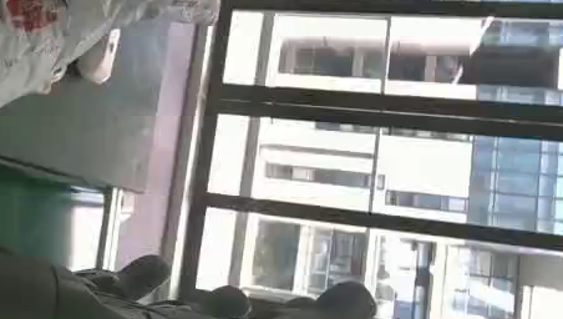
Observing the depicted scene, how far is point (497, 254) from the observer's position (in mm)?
3026

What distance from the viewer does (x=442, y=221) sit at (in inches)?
122.49

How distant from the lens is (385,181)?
3.211m

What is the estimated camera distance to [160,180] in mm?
2946

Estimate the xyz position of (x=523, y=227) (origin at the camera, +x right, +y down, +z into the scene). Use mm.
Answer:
(1295, 366, 3026)

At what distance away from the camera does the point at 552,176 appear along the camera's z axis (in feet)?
9.971

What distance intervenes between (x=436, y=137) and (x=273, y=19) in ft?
4.161

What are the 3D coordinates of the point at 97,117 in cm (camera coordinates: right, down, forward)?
(-25.4, -5.8, 72.3)

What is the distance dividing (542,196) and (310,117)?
134.4cm

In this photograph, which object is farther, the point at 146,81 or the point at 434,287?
the point at 434,287

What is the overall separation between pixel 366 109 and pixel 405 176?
1.502 ft

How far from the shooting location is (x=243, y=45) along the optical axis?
3513 millimetres

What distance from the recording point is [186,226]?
317.0 cm

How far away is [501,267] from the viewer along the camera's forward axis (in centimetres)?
301.3

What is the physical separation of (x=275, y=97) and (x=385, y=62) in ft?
2.271

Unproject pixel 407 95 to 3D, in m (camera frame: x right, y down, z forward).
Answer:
(0.733, -0.378, 3.252)

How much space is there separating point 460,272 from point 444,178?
522mm

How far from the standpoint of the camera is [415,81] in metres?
3.264

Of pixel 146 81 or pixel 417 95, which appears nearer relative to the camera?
pixel 146 81

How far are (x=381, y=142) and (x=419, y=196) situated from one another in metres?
0.376
